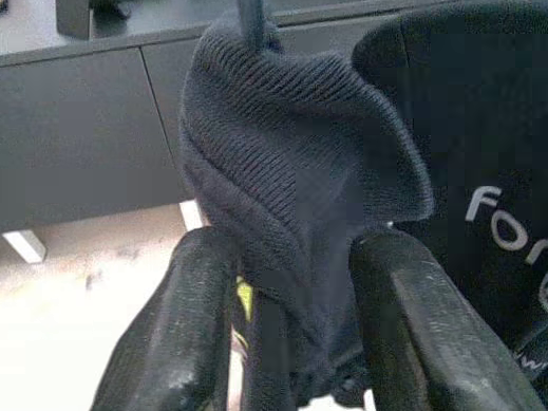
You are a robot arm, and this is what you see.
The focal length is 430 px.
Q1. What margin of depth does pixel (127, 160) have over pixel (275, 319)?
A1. 56.2 cm

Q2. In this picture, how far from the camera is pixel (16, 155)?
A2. 61.0 cm

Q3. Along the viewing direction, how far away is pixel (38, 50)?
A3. 51.0 cm

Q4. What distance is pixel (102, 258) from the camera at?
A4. 89.1 cm

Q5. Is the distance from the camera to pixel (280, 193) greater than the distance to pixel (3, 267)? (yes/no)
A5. no

